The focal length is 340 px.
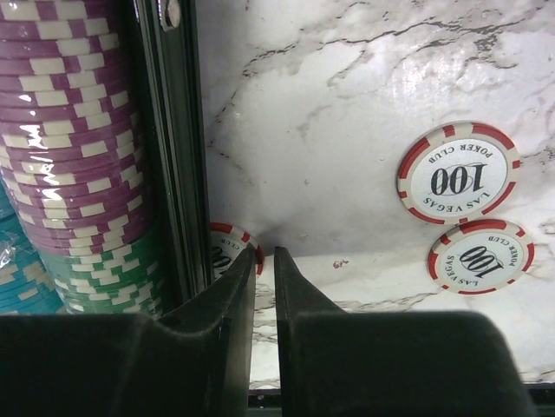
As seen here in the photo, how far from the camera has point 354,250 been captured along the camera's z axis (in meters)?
0.148

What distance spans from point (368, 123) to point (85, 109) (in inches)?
3.31

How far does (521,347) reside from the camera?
0.173 m

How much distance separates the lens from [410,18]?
9.6cm

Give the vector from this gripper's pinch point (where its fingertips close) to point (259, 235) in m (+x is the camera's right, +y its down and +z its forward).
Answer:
(-0.003, -0.008, 0.000)

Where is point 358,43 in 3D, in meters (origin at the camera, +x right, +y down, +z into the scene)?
(0.024, -0.050, 0.101)

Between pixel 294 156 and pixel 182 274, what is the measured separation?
58 millimetres

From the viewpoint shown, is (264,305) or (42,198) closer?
(42,198)

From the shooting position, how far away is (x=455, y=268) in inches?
5.81

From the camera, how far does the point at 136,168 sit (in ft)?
0.317

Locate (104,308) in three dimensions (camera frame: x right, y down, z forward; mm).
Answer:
(-59, 33, 113)

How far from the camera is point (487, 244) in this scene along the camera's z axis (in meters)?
0.138

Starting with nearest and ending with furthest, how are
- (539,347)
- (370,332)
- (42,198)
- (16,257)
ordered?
1. (370,332)
2. (42,198)
3. (16,257)
4. (539,347)

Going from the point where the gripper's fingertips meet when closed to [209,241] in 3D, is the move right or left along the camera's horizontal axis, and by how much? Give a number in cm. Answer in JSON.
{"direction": "left", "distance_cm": 2.2}

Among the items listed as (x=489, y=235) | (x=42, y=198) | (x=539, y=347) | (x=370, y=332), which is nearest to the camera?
(x=370, y=332)

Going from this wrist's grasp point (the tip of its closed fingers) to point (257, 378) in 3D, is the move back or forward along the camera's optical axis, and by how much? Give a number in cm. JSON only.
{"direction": "forward", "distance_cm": 7.1}

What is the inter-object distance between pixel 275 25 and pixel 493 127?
7.7 centimetres

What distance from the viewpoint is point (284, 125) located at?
0.119 meters

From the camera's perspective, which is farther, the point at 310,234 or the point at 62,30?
the point at 310,234

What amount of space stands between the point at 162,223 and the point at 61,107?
4.7 cm

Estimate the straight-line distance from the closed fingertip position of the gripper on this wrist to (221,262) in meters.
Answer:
0.023

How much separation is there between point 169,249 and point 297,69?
0.242ft

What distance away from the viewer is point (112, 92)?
82 millimetres

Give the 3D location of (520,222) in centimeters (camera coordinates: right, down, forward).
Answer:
(9.4, 0.5, 13.1)

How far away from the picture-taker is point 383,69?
105 mm
